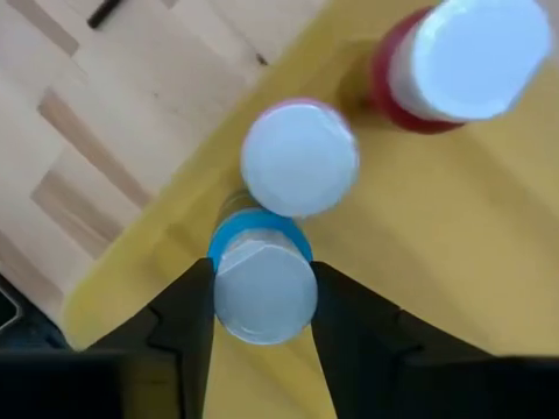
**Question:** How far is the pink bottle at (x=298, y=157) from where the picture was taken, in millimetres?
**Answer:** 87 millimetres

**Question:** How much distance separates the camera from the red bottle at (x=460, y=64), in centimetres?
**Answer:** 7.7 centimetres

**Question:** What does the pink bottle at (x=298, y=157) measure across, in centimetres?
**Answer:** 2.6 centimetres

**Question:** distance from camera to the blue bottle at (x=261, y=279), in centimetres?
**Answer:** 9.2 centimetres

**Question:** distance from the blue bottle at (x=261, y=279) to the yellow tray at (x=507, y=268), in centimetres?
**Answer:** 15.6 centimetres

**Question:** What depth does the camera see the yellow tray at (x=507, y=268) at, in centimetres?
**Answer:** 18.1 centimetres

